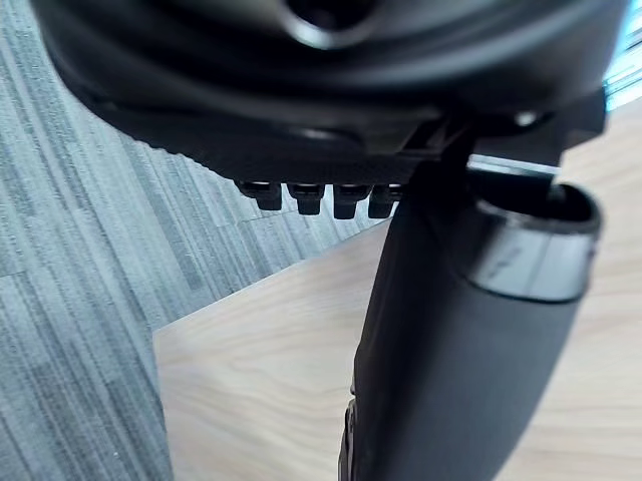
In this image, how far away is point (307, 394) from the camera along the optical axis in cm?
20.4

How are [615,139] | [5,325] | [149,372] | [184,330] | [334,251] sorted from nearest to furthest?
[615,139]
[334,251]
[184,330]
[5,325]
[149,372]

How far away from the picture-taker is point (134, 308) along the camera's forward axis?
0.59 meters

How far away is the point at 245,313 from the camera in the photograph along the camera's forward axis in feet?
0.84

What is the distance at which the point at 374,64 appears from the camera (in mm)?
40

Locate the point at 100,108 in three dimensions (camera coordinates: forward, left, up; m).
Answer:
(0.047, 0.037, 0.023)

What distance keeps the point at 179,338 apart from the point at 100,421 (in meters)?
0.29

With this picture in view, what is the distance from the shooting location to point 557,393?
10.8 cm

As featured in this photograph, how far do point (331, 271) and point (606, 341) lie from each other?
12.0 centimetres

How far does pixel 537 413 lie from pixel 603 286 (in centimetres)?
5.4

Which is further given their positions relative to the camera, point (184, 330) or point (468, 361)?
point (184, 330)

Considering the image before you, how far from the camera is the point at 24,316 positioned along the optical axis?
0.48 m

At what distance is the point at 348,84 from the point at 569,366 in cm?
12.0

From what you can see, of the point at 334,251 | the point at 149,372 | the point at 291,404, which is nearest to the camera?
the point at 334,251

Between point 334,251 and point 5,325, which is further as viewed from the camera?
point 5,325

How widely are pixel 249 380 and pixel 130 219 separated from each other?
1.782 feet

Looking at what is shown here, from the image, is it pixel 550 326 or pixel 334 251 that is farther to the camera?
pixel 334 251

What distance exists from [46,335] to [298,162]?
2.156 ft

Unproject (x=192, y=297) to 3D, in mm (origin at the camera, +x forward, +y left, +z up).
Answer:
(672, 318, -96)

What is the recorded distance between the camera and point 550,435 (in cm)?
10.9

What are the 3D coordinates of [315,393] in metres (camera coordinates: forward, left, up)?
(0.198, 0.012, -0.092)

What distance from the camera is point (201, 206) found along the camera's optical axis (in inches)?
29.34

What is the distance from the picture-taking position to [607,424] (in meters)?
0.10
